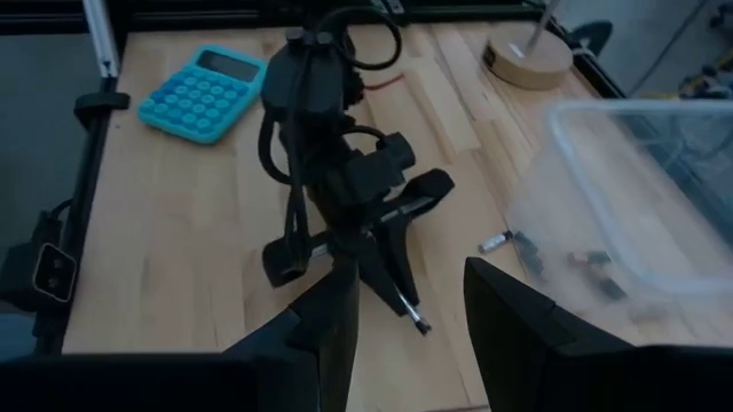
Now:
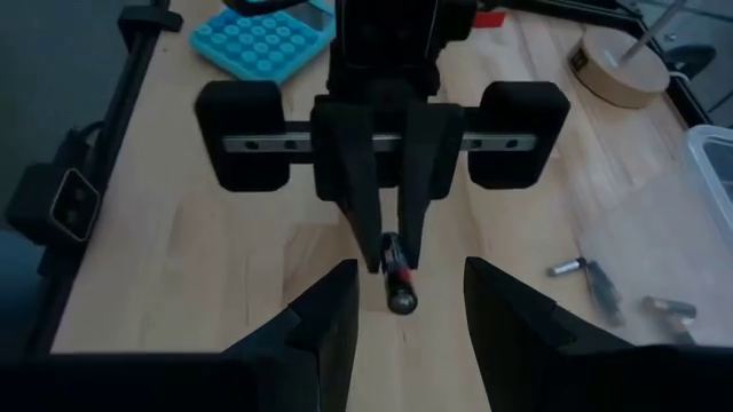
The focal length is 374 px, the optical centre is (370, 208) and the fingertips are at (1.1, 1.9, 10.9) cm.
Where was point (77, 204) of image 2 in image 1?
[56, 271]
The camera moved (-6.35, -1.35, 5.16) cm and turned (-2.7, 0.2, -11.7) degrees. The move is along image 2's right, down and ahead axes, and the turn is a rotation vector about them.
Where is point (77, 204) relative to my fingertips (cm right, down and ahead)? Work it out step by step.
Match in image 1: (56, 271)
Lens distortion: small
With the camera's turn undone = (56, 271) rotated by (2.7, -0.2, 11.7) degrees = (50, 188)
Shift in x = 50 - 77 = -27 px
Pixels from centre = 50 - 370 = -320 px
Depth = (focal length * move right - pixels from centre * move ahead) / shift = (374 * (-6.35) - (-320) * 5.16) / (-27) = (-2374.9 - (-1651.2)) / (-27) = -723.7 / (-27) = 26.8 cm
Right of the camera: about -21.3 cm
Down from the camera: about -0.3 cm
Offset = (right, down, depth) - fingertips = (-21.3, -0.3, 26.8) - (1.1, 1.9, 10.9) = (-22.4, -2.2, 15.9) cm
Between the fingers? no
